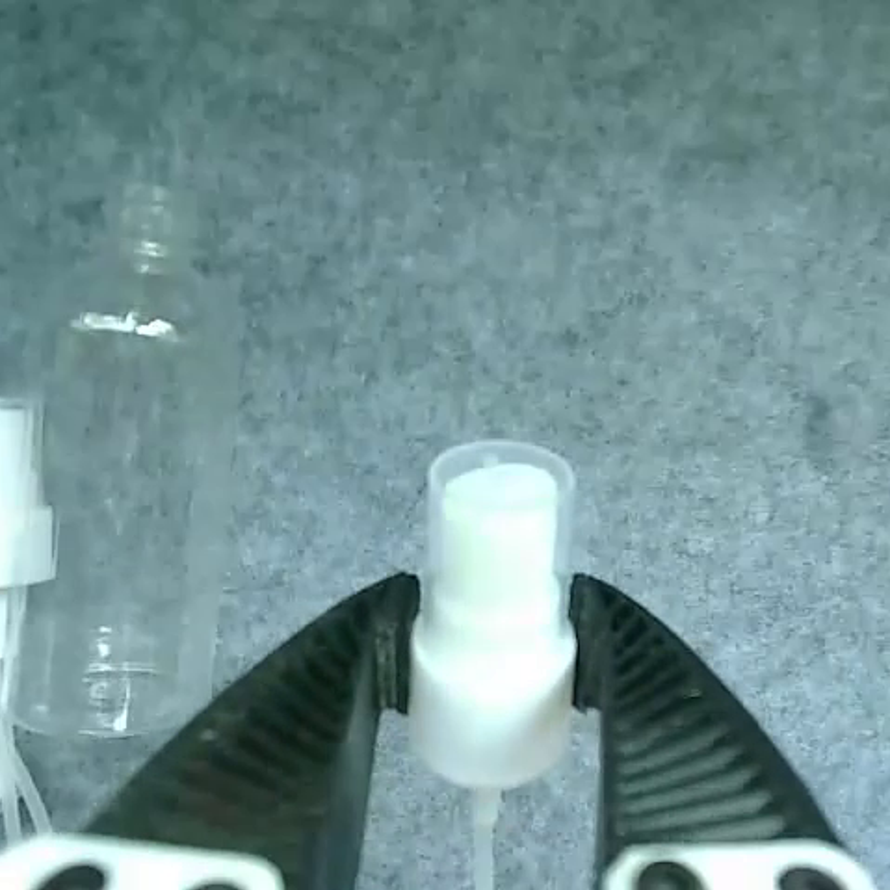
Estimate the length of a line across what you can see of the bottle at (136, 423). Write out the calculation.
Physical size ≈ 13.4 cm
Edges: (104, 735), (162, 186)
Size in the image = √((162 - 104)² + (735 - 186)²) = 552 px
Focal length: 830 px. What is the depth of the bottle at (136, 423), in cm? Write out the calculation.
Distance = focal length · physical size / size in the image = 830 · 13.4 / 552 = 20.1 cm
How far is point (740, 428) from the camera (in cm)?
21.5
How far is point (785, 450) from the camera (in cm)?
21.6
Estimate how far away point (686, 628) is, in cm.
21.8
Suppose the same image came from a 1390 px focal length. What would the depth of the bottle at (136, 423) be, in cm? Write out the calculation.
Distance = focal length · physical size / size in the image = 1390 · 13.4 / 552 = 33.7 cm
